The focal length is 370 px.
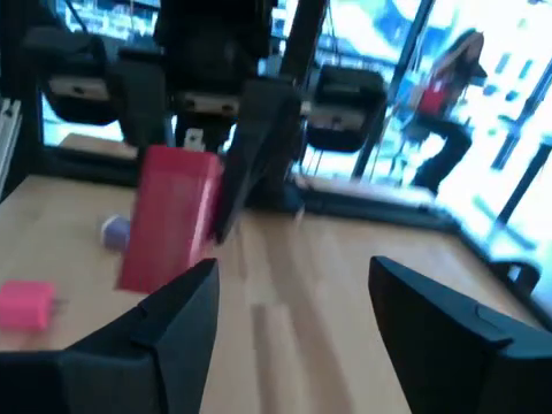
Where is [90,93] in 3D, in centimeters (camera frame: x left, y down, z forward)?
(10.4, -6.3, 20.4)

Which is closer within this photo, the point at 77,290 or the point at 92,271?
the point at 77,290

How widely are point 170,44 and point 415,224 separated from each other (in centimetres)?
59.9

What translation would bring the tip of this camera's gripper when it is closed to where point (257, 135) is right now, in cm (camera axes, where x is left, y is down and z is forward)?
(1.7, -5.3, 7.0)

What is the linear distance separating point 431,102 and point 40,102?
7.438 feet

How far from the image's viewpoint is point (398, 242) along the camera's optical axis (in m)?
0.636

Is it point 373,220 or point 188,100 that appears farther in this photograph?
point 373,220

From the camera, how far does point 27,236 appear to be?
0.426m

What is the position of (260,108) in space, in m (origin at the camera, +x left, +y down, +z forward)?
(0.008, -0.048, 0.181)

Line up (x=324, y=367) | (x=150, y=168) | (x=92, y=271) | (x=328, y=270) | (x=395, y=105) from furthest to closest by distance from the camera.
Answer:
(x=395, y=105)
(x=328, y=270)
(x=92, y=271)
(x=324, y=367)
(x=150, y=168)

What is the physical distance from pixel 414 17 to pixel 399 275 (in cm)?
368.2

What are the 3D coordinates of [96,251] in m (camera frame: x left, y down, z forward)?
(0.213, 0.052, 0.435)

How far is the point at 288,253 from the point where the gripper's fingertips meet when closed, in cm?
41.9

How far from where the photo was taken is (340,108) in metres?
0.204

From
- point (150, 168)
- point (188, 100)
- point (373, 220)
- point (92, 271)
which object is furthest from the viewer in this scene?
point (373, 220)

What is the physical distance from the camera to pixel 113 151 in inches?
25.17

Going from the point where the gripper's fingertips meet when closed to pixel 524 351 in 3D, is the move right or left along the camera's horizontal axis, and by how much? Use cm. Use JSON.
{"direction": "right", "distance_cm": 3.0}

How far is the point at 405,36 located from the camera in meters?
3.253

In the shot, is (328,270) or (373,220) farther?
(373,220)

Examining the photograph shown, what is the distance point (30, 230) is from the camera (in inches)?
17.10

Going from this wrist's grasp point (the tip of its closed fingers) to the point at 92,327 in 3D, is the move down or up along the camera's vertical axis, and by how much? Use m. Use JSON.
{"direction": "down", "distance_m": 0.095}

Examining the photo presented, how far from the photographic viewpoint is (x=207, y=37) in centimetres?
19.3

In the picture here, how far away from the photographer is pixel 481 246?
655 mm

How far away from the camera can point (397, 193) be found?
77.8 centimetres

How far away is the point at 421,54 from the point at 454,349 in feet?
12.324

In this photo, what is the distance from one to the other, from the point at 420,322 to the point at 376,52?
364.7cm

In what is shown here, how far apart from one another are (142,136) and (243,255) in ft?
1.105
